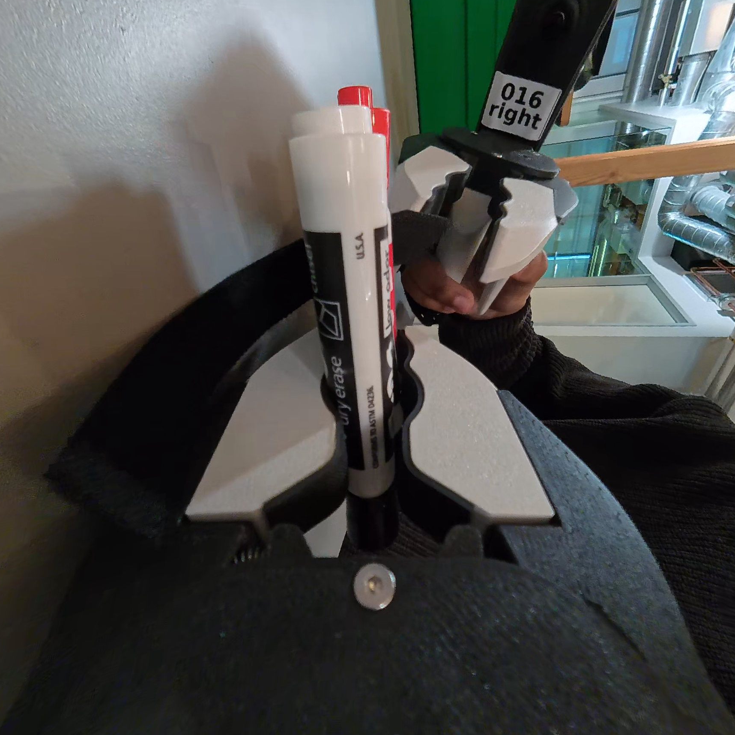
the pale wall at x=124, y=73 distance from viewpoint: 72 millimeters
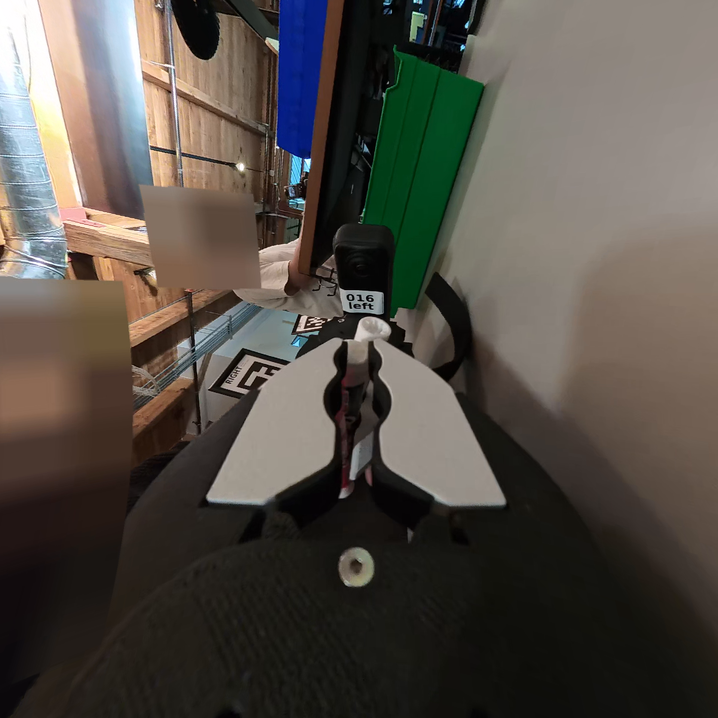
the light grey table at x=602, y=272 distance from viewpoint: 99 millimeters
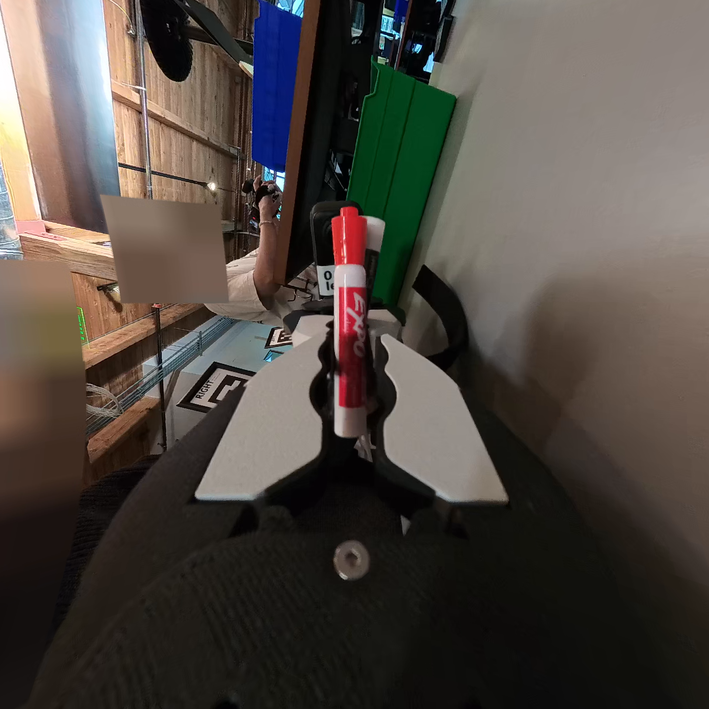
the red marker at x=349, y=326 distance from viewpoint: 146 millimeters
